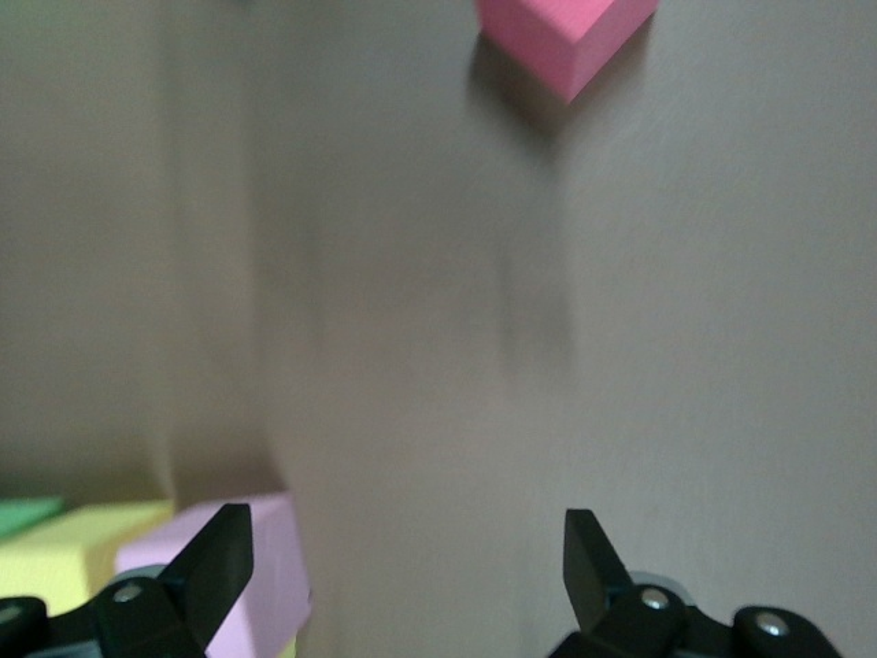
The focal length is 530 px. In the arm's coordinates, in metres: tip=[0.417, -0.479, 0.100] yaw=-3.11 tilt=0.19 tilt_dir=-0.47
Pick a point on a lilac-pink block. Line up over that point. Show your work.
Lilac-pink block: at (278, 570)
Going straight down, the gripper lands at: (458, 457)
Error right in the picture ~ -0.086 m
Error up in the picture ~ -0.052 m
Picture right, in the arm's axes = (cos(yaw), sin(yaw)) = (cos(-3.11), sin(-3.11)) = (-1.000, -0.032)
Picture up, in the arm's axes = (-sin(yaw), cos(yaw)) = (0.032, -1.000)
Move = error right * picture right + error up * picture up = -0.086 * (-1.000, -0.032) + (-0.052) * (0.032, -1.000) = (0.084, 0.055) m
New position = tip + move = (0.417, -0.479) + (0.084, 0.055) = (0.501, -0.424) m
Length of the move = sqrt(0.084**2 + 0.055**2) = 0.100 m
Lined up already (within 0.02 m)? 0.100 >= 0.02, so no
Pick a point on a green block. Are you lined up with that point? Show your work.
Green block: at (23, 517)
Going straight down, the gripper lands at: (458, 457)
Error right in the picture ~ -0.245 m
Error up in the picture ~ -0.036 m
Picture right, in the arm's axes = (cos(yaw), sin(yaw)) = (cos(-3.11), sin(-3.11)) = (-1.000, -0.032)
Picture up, in the arm's axes = (-sin(yaw), cos(yaw)) = (0.032, -1.000)
Move = error right * picture right + error up * picture up = -0.245 * (-1.000, -0.032) + (-0.036) * (0.032, -1.000) = (0.244, 0.044) m
New position = tip + move = (0.417, -0.479) + (0.244, 0.044) = (0.661, -0.435) m
Length of the move = sqrt(0.244**2 + 0.044**2) = 0.248 m
Lined up (within 0.02 m)? 0.248 >= 0.02, so no
